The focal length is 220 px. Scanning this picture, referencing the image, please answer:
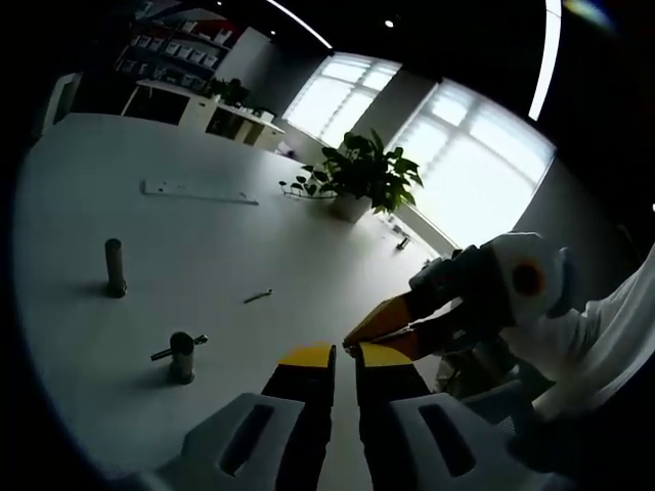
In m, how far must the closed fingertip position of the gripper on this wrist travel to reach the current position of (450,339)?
0.08

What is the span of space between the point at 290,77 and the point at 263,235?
16.212 feet

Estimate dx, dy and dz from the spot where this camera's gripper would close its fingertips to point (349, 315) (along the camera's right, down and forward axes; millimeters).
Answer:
(11, 61, 265)

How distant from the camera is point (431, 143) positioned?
2.26 metres

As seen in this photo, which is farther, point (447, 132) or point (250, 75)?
point (250, 75)

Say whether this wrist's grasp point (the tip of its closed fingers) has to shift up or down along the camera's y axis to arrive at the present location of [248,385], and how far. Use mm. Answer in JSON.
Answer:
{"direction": "down", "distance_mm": 80}

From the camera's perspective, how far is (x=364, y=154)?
784 millimetres

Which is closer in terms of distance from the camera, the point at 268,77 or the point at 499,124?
the point at 499,124

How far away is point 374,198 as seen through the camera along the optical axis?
0.74 metres

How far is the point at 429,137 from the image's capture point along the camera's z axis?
2266 millimetres

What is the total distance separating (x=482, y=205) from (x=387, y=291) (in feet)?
6.96

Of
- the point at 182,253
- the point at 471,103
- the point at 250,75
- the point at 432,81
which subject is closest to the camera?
the point at 182,253

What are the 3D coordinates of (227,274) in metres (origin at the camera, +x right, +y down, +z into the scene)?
(-0.163, 0.036, 0.280)

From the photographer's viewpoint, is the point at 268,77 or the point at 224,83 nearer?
the point at 224,83

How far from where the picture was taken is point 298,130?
3331 mm

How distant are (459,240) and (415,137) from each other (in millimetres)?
1378

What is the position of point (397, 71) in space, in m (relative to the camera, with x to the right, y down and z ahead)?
(0.822, -2.615, 2.297)

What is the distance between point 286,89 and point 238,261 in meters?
4.82

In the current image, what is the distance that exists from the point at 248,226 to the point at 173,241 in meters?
0.17

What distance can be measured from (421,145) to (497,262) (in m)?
2.69

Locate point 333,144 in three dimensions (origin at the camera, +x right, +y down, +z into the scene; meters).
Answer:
(-0.125, -1.598, 3.035)

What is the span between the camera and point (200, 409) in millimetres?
122

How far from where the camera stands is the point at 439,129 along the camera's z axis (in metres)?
2.19

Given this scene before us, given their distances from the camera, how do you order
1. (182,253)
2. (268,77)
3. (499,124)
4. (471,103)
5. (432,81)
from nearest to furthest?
(182,253), (499,124), (471,103), (432,81), (268,77)

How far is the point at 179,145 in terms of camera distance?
483 millimetres

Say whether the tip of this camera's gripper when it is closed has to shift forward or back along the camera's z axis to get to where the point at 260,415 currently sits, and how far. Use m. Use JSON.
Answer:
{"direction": "back", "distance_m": 0.065}

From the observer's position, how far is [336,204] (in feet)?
2.74
